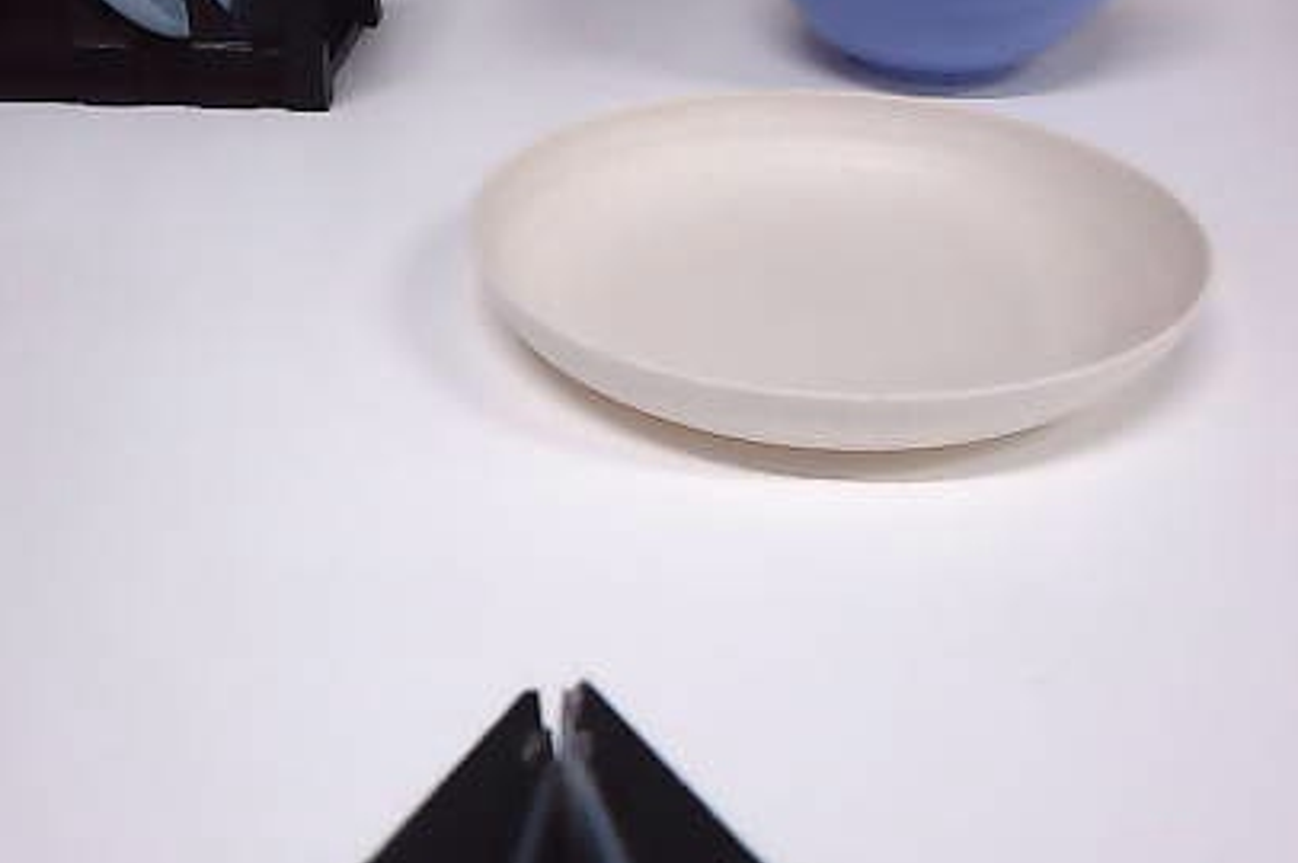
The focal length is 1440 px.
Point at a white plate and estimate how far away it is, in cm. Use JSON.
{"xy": [807, 270], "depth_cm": 43.3}
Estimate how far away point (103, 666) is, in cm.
29.6
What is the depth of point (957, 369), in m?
0.39
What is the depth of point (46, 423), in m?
0.37
